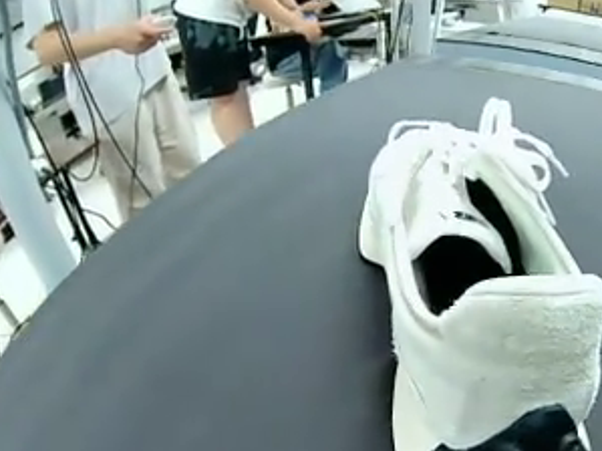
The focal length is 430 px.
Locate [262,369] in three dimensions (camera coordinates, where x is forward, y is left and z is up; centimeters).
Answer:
(24.3, 2.6, -8.2)

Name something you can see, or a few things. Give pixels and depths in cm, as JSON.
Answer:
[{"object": "shoe", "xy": [476, 303], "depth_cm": 10.3}]

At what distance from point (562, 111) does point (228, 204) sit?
1.549 feet

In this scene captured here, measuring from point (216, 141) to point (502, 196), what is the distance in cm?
214.8

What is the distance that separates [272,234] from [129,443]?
20.1cm

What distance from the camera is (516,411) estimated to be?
0.10 m

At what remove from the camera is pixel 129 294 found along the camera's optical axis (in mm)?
349

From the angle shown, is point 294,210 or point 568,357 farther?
point 294,210

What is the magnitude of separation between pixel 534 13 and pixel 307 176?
4315 millimetres

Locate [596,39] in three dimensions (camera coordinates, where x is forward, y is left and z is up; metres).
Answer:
(1.256, -1.020, 0.817)

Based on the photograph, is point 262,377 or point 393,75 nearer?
point 262,377

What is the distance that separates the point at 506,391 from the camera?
10.4 centimetres

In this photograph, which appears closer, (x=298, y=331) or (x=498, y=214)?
(x=498, y=214)

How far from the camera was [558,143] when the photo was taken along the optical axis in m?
0.43

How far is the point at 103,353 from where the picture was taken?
297mm

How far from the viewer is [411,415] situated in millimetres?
166

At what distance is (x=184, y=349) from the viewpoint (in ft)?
0.90

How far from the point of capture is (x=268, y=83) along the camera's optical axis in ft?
9.00
